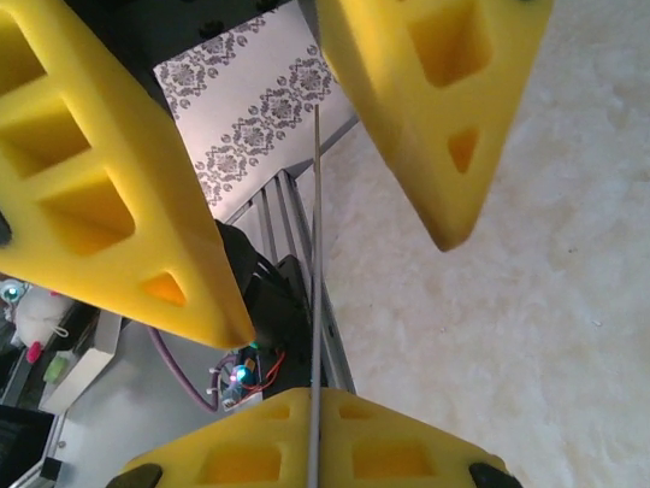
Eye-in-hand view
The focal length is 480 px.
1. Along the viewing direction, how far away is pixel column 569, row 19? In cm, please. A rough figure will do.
46 cm
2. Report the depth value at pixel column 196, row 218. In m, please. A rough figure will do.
0.09 m
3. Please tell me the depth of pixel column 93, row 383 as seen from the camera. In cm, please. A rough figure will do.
78 cm
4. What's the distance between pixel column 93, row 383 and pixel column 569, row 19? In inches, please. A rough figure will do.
33 in
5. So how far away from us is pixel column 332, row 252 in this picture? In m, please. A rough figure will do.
0.52 m
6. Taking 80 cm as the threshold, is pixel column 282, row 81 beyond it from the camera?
no
